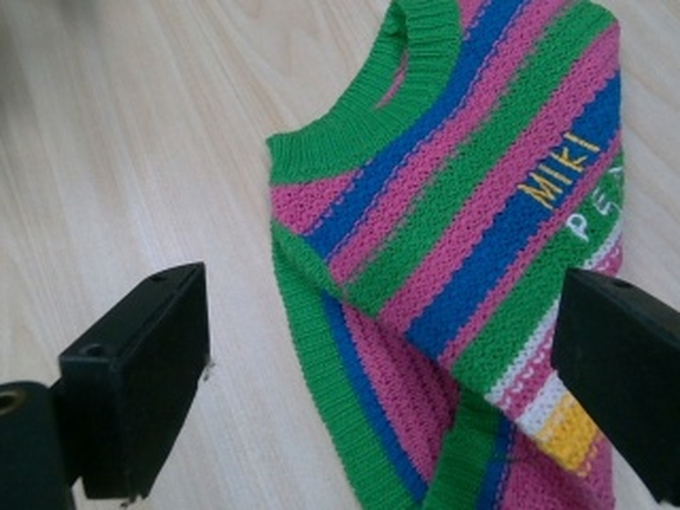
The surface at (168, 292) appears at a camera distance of 81 mm.
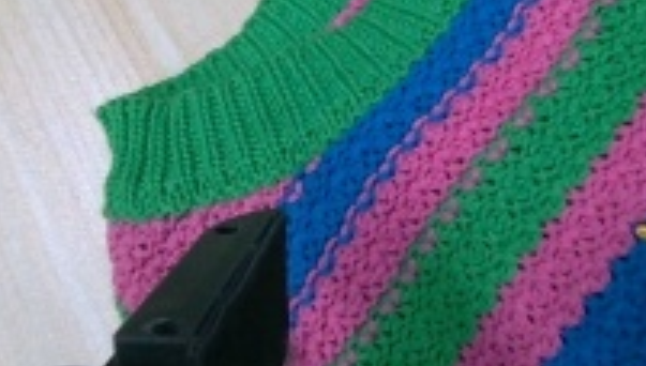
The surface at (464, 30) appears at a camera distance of 130 mm.
